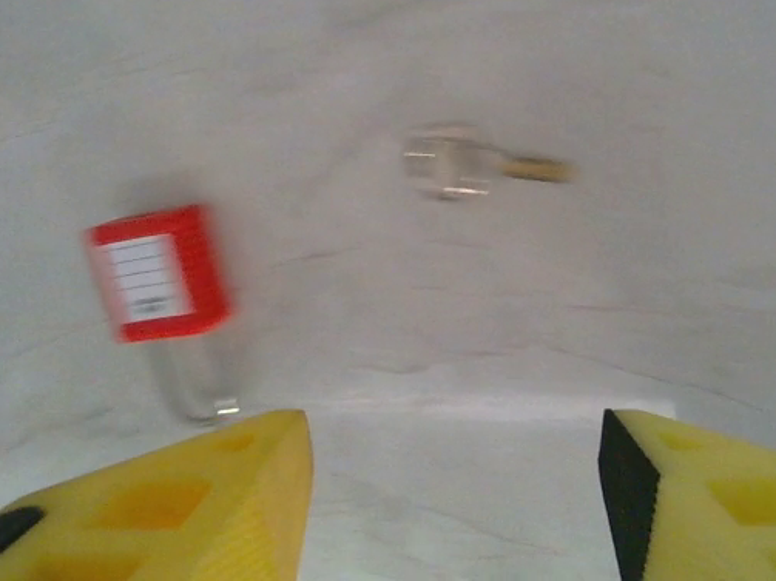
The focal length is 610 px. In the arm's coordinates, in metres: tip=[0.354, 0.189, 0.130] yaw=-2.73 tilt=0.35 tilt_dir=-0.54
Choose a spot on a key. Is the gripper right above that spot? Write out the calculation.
Key: pixel (477, 164)
Where the gripper would land: (525, 258)
Offset right in the image ≈ -0.016 m
Offset up in the image ≈ 0.032 m
Image right, in the arm's axes = (cos(yaw), sin(yaw)) = (cos(-2.73), sin(-2.73)) = (-0.916, -0.400)
Image up, in the arm's axes = (-sin(yaw), cos(yaw)) = (0.400, -0.916)
Move = offset right * image right + offset up * image up = -0.016 * (-0.916, -0.400) + 0.032 * (0.400, -0.916) = (0.027, -0.023) m
New position = tip + move = (0.354, 0.189) + (0.027, -0.023) = (0.381, 0.166) m
Length of the move = sqrt(0.027^2 + (-0.023)^2) = 0.035 m
Lined up (within 0.02 m)? 0.035 >= 0.02, so no
